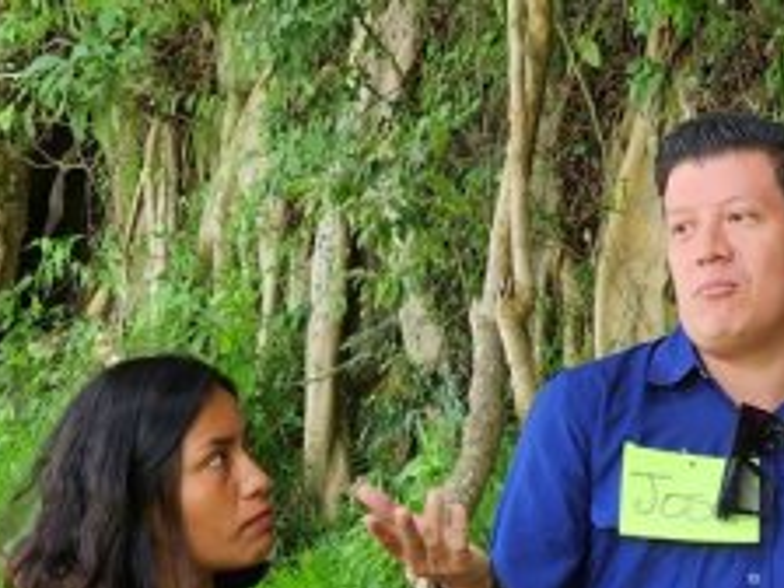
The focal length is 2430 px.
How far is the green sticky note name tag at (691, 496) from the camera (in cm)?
276.2
